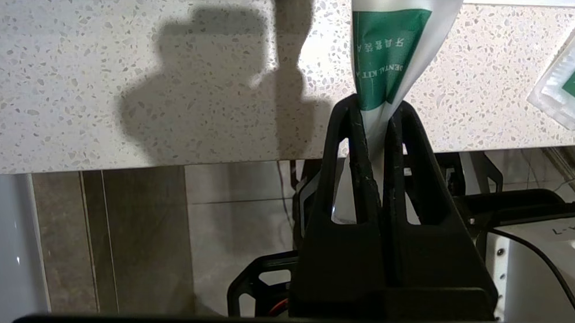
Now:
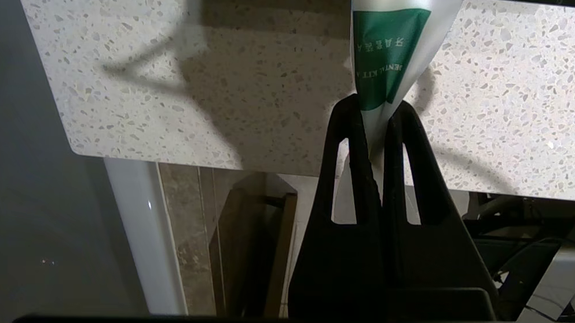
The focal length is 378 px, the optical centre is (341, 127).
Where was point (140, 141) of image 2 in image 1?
out of view
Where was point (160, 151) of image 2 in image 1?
[16, 161]
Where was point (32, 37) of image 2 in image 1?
out of view
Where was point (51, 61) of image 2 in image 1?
out of view
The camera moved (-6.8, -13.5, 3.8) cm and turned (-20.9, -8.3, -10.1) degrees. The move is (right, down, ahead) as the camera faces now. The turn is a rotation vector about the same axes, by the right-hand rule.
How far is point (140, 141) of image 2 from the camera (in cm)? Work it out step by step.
In image 1: out of view, so can't triangulate
Estimated depth ≈ 24.9 cm
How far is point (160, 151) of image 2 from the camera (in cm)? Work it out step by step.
In image 1: (16, 161)
Lens distortion: small
With the camera's turn undone = (16, 161) rotated by (20.9, 8.3, 10.1) degrees = (97, -27)
Disparity in y = -27 − 151 = -178 px
Pixels from centre = -27 − 127 = -154 px
Depth = (focal length × move down − pixels from centre × move ahead) / disparity = (378 × (-13.5) − (-154) × 3.8) / (-178) = (-5103 − (-585.2)) / (-178) = -4517.8 / (-178) = 25.4 cm
